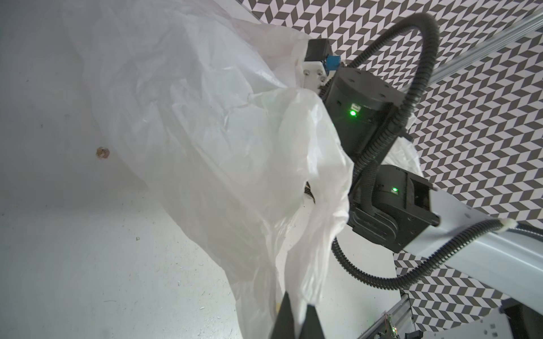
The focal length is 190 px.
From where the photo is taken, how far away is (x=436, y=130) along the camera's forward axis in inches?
27.32

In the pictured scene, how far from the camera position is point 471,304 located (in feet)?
1.93

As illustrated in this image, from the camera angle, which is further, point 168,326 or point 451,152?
point 451,152

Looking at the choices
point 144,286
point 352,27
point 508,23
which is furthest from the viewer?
point 508,23

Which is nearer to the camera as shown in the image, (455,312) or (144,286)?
(144,286)

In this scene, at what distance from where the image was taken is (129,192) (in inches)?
8.49

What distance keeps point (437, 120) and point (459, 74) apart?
0.16m

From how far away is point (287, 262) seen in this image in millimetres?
86

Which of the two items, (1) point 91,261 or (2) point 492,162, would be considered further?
(2) point 492,162

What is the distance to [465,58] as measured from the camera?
643mm

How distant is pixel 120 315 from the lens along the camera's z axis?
0.19 m

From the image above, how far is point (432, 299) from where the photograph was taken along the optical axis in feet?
2.14

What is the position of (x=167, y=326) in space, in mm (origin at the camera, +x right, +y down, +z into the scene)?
(-137, 150, 211)

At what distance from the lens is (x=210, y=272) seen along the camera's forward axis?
0.26 m

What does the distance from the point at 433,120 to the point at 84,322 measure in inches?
37.51

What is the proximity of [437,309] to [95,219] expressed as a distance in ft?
2.98

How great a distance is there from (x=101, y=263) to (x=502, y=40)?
1065 mm

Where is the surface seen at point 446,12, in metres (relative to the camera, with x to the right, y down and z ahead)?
(0.418, -0.429, 0.509)

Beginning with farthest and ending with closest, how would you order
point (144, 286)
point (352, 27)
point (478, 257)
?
point (352, 27)
point (144, 286)
point (478, 257)

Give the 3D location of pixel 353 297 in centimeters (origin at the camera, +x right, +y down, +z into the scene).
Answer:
(16.0, 26.6, 47.3)

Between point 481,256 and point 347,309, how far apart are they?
34.6 centimetres

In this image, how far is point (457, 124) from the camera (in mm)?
654

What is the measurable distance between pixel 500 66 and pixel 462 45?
133 mm
